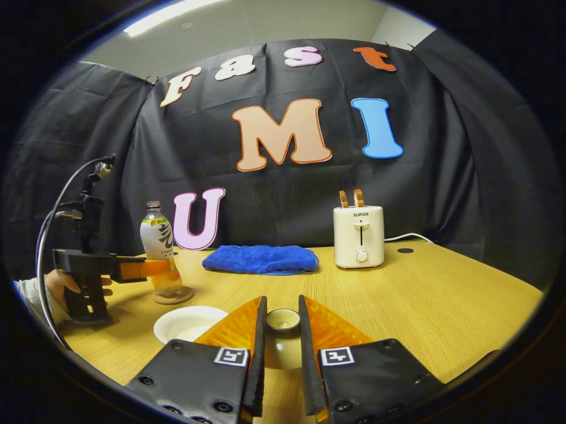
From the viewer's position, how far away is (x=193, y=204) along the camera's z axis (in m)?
0.850

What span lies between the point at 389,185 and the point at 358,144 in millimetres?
216

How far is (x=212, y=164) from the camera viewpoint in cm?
81.6

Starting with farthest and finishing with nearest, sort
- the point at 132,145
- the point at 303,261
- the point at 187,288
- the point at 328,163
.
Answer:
the point at 132,145
the point at 328,163
the point at 303,261
the point at 187,288

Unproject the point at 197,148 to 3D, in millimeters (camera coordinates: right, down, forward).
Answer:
(-427, -361, 830)

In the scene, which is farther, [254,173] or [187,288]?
[254,173]

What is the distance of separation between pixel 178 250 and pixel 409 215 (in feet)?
3.439

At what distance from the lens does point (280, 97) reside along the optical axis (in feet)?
2.371

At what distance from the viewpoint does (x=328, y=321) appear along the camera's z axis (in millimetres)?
100

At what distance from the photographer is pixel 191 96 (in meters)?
0.827

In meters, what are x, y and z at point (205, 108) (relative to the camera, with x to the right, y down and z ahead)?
(-0.412, -0.633, 0.807)

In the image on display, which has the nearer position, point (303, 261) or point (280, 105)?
point (303, 261)

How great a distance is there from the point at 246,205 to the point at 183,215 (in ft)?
1.148

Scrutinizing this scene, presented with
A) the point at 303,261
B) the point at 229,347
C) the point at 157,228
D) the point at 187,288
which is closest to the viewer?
the point at 229,347

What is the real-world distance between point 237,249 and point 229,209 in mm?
273

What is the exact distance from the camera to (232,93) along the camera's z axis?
0.771 m

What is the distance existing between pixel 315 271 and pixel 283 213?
355 millimetres

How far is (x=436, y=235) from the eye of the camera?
1.911 feet

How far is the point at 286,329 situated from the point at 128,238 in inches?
49.49

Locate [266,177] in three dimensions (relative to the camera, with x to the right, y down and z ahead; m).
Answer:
(-0.069, -0.162, 0.768)

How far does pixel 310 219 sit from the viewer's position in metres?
0.741

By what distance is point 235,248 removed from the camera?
624 mm

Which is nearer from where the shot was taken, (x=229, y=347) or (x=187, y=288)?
(x=229, y=347)
